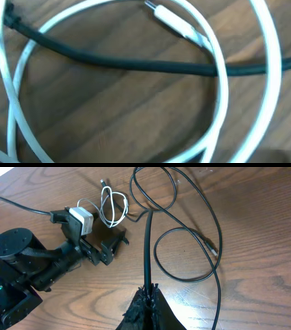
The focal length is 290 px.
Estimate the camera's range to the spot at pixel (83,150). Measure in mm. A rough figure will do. 111
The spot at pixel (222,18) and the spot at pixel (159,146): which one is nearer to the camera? spot at pixel (159,146)
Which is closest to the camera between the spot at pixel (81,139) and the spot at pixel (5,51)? spot at pixel (81,139)
